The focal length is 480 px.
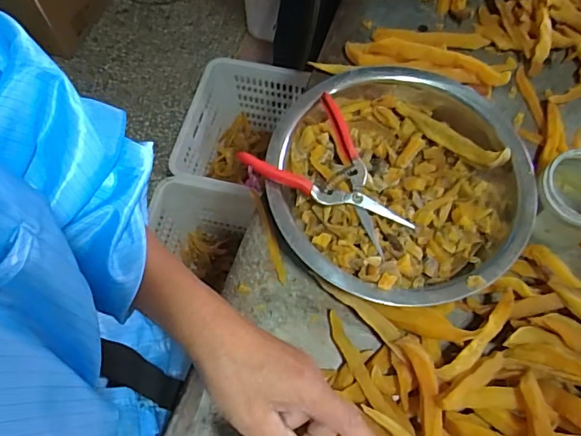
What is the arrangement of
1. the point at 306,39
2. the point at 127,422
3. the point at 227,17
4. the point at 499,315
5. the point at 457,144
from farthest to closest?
the point at 227,17, the point at 306,39, the point at 457,144, the point at 499,315, the point at 127,422

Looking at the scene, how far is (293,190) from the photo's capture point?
532 mm

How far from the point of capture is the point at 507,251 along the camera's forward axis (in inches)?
18.65

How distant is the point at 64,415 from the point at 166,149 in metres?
1.357

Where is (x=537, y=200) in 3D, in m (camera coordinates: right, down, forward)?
(0.257, -0.019, 0.498)

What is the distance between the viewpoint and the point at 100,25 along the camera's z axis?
1703 mm

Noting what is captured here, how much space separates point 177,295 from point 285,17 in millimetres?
950

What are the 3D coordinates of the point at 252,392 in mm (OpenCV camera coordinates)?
(-24, 107, 294)

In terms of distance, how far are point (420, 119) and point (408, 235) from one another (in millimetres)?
150

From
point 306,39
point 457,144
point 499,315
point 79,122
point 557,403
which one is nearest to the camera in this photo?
point 79,122

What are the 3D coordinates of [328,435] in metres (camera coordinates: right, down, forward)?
(0.027, 0.154, 0.340)

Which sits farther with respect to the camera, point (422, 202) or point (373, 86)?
point (373, 86)

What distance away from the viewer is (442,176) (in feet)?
1.793

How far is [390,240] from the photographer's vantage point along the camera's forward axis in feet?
1.618

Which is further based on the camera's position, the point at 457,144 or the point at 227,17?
the point at 227,17

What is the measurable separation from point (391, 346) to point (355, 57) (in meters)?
0.379

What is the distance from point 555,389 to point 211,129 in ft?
3.608

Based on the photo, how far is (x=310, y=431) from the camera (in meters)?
0.343

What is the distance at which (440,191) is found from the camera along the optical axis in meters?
0.538

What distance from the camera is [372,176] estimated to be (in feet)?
1.743

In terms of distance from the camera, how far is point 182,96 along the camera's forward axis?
1563 millimetres

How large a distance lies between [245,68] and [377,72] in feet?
2.430
